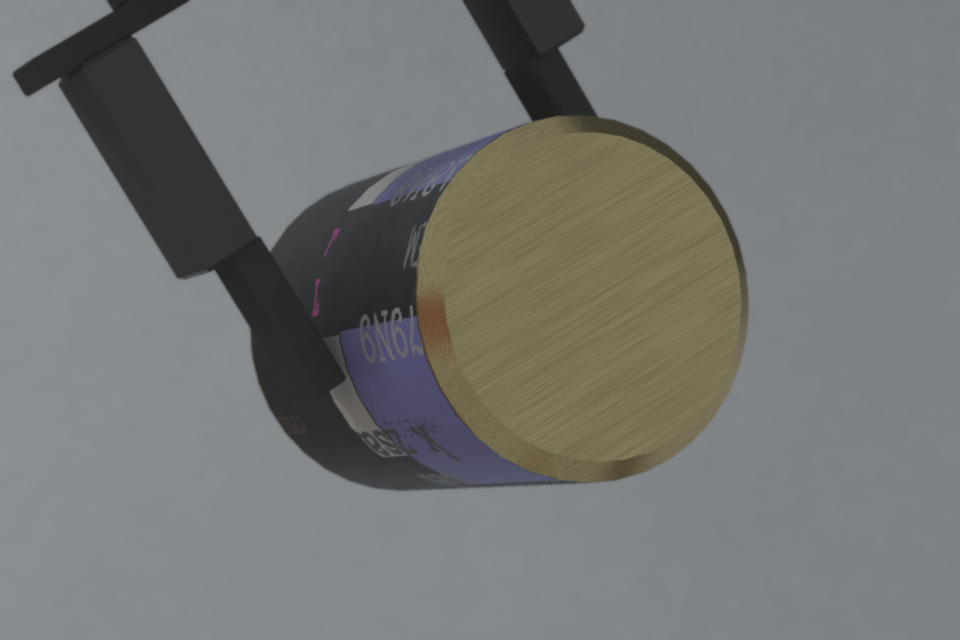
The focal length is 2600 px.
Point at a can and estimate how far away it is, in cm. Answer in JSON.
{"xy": [516, 312], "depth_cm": 51.1}
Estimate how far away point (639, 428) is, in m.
0.52
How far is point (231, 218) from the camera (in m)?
0.54
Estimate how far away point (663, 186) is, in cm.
52.6
